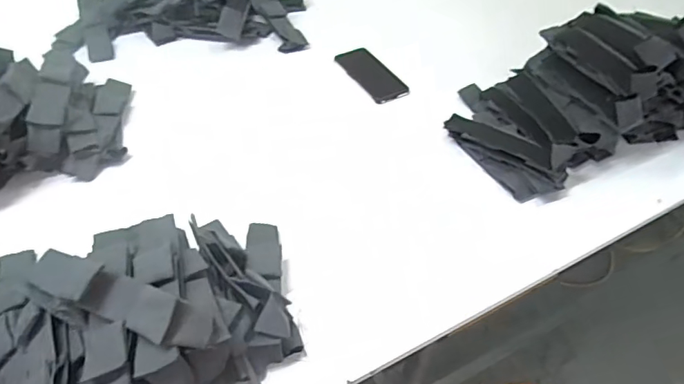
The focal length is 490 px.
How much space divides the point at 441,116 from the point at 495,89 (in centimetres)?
14.0

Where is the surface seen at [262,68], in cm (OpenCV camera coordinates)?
(-16.8, -26.1, 103.3)

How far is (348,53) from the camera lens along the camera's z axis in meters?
1.06

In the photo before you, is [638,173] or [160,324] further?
[638,173]

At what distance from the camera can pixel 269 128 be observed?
90.7 centimetres

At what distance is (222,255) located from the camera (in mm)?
606

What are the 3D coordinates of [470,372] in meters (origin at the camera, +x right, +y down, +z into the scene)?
(0.361, 0.506, 1.374)

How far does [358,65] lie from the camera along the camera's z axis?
3.385 feet

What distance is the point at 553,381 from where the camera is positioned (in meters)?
1.44

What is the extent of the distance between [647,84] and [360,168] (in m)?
0.49

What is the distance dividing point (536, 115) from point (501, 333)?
33.81 inches

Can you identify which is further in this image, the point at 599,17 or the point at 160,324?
the point at 599,17

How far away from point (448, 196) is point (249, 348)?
422 millimetres

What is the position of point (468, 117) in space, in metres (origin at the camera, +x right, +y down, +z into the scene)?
(0.236, -0.140, 0.917)

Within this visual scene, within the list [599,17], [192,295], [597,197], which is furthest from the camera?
[599,17]

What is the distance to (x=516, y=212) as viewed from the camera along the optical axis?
77.8 cm

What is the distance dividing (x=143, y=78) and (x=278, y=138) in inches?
12.30

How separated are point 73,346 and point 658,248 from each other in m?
1.85

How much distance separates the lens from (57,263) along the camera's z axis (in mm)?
535

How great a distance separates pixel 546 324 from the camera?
1485 millimetres

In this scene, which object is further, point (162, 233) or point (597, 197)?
point (597, 197)

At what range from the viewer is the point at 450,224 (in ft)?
2.61

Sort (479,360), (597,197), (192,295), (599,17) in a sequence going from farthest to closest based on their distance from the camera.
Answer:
(479,360)
(599,17)
(597,197)
(192,295)
